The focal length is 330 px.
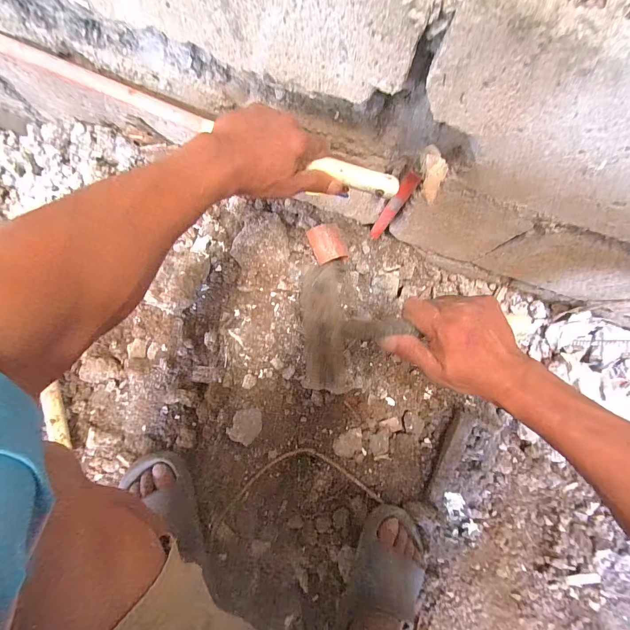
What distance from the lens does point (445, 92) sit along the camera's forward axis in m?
0.313

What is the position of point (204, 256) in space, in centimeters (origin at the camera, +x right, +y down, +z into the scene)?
(-19.5, -10.4, 58.2)

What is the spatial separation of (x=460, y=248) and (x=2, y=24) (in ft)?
2.353

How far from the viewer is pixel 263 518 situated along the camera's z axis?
581 millimetres

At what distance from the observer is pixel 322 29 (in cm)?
29.1

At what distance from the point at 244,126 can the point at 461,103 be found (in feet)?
0.709

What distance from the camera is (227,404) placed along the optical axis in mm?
574

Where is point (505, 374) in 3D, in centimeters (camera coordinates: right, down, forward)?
(18.2, 5.7, 31.5)

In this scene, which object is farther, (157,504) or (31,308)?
(157,504)

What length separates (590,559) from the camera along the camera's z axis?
596 millimetres

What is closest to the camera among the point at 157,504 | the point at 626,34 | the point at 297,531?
the point at 626,34

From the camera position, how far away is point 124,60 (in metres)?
0.404

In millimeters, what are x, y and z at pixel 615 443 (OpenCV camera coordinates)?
(236, 101, 259)

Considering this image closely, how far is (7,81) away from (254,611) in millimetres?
935

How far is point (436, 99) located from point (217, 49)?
0.232 metres

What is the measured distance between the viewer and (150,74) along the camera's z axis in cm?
41.2

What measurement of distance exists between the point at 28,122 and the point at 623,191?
3.126ft

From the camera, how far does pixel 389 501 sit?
611 mm

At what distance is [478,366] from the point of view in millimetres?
314

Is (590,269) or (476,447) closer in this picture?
(590,269)

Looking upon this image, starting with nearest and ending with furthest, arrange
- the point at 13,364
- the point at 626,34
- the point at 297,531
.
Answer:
the point at 13,364
the point at 626,34
the point at 297,531

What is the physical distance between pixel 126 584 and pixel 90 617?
23mm

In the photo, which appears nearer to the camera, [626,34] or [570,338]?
[626,34]
